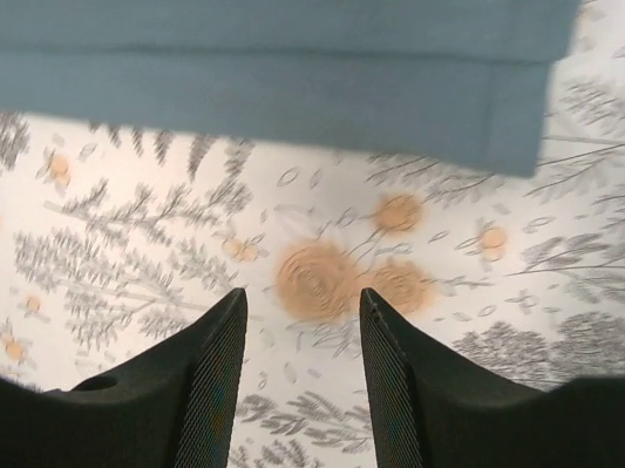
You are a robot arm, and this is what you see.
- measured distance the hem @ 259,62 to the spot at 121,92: 73 millimetres.
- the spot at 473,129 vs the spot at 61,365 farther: The spot at 61,365.
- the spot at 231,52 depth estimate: 212 millimetres.
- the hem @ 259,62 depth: 211 millimetres.
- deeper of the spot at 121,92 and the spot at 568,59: The spot at 121,92.
